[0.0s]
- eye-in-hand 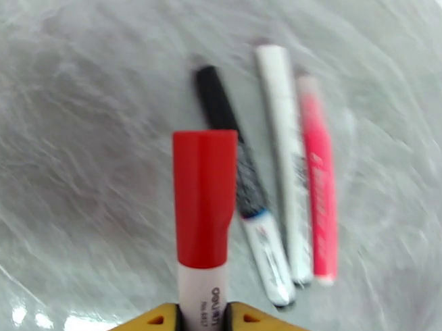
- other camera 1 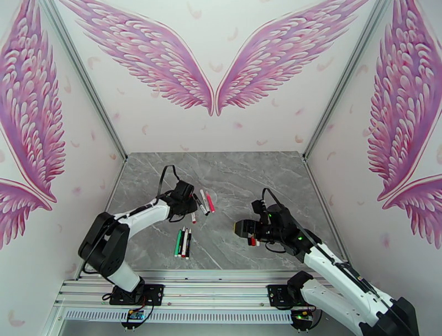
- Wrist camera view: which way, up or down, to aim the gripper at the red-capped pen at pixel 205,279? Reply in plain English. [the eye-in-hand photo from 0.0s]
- Going by the hand-eye camera, the hand must shift toward the red-capped pen at pixel 205,279 up.
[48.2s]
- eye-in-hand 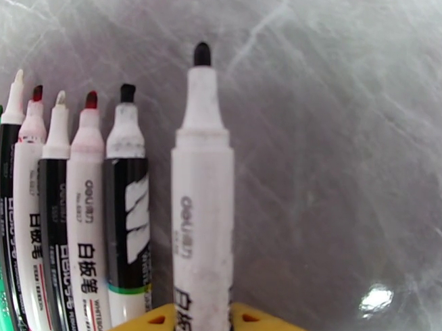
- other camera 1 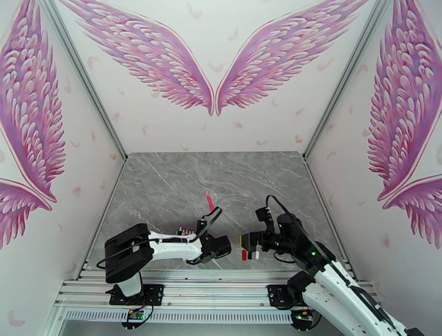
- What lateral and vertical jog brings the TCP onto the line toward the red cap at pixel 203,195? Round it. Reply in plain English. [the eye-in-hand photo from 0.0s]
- Aligning the claw with the red cap at pixel 203,195 in the end effector's frame takes 0in left and 2in up.
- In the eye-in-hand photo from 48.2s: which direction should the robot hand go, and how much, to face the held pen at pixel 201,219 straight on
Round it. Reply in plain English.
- Along its own axes, the gripper should go toward the held pen at pixel 201,219 by 0in left and 2in up.
